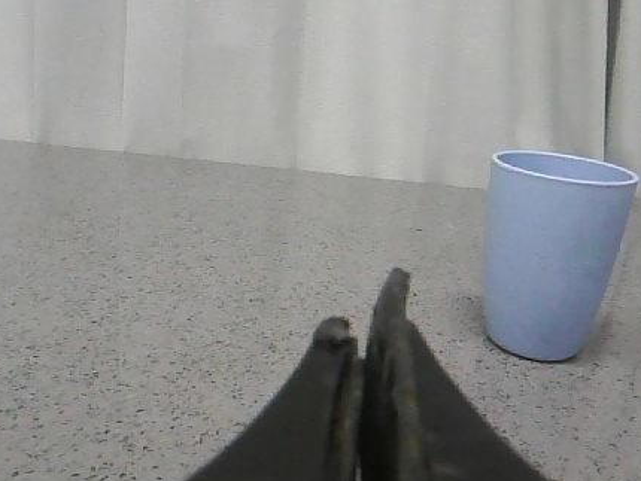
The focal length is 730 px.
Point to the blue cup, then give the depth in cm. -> (555, 253), 37.0 cm
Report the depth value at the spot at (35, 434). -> Roughly 30.3 cm.
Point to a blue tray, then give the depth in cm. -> I can't see the blue tray here.
